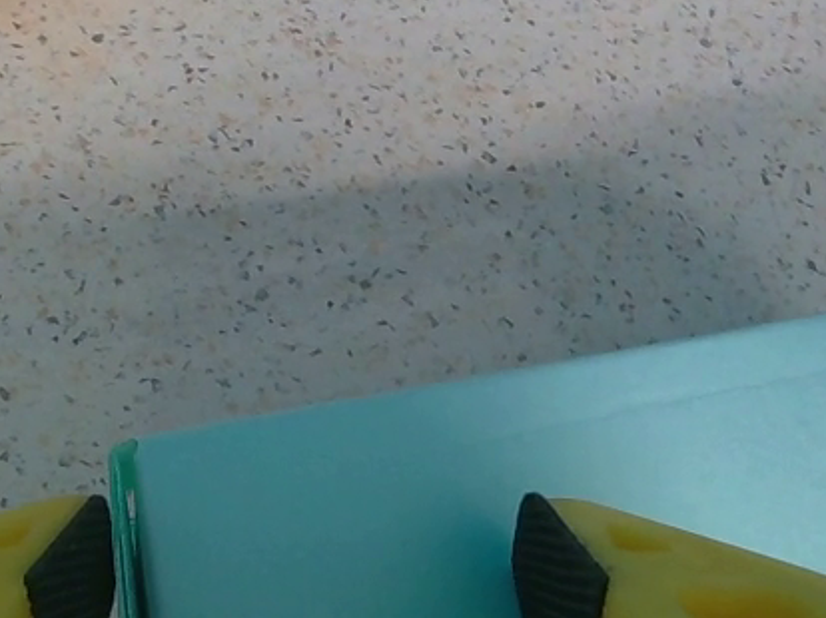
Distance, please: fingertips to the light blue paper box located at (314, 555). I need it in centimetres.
0.3
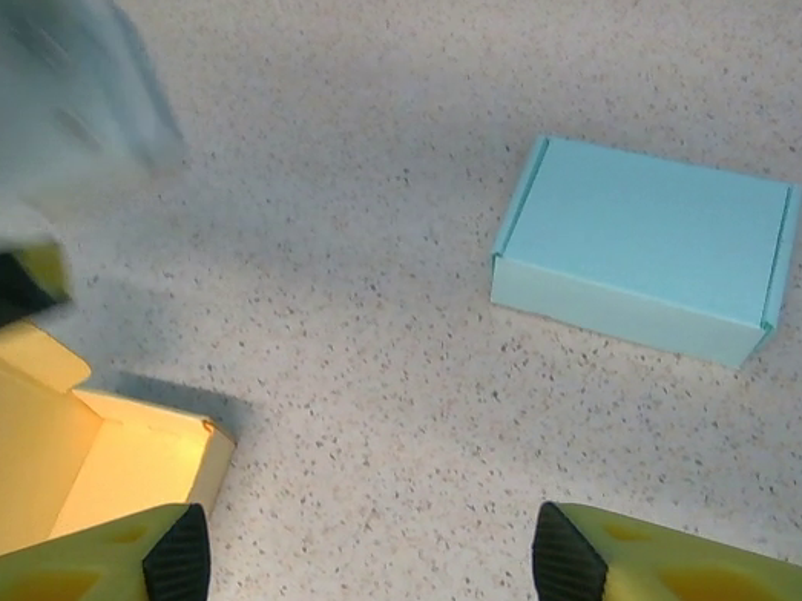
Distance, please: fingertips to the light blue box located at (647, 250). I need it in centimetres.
30.4
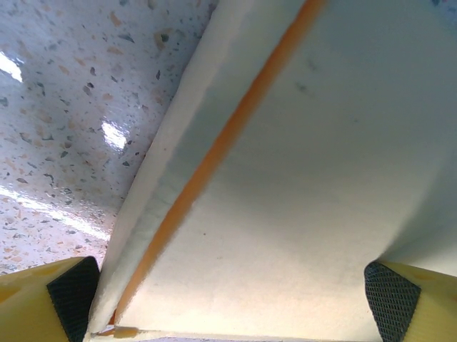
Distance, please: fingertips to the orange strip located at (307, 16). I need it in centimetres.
7.7
